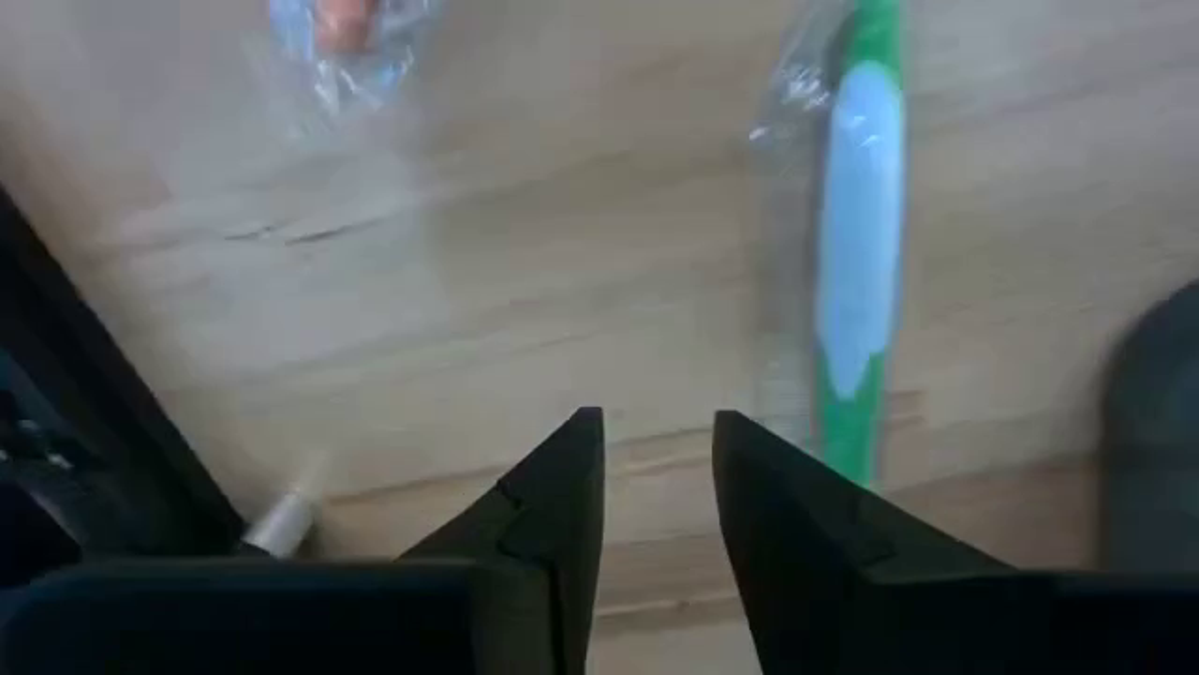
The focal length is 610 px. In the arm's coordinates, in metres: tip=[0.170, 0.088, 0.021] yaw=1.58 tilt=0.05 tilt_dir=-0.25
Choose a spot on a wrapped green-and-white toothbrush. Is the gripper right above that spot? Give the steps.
Wrapped green-and-white toothbrush: pixel (853, 246)
Going straight down, the gripper lands at: (652, 386)
Error right in the picture ~ 0.033 m
Error up in the picture ~ 0.035 m
Picture right, in the arm's axes = (cos(yaw), sin(yaw)) = (cos(1.58), sin(1.58)) = (-0.009, 1.000)
Picture up, in the arm's axes = (-sin(yaw), cos(yaw)) = (-1.000, -0.009)
Move = error right * picture right + error up * picture up = 0.033 * (-0.009, 1.000) + 0.035 * (-1.000, -0.009) = (-0.035, 0.033) m
Goal = tip + move = (0.170, 0.088) + (-0.035, 0.033) = (0.135, 0.121) m
Length of the move = sqrt((-0.035)**2 + 0.033**2) = 0.048 m
Lined up (within 0.02 m)? 0.048 >= 0.02, so no
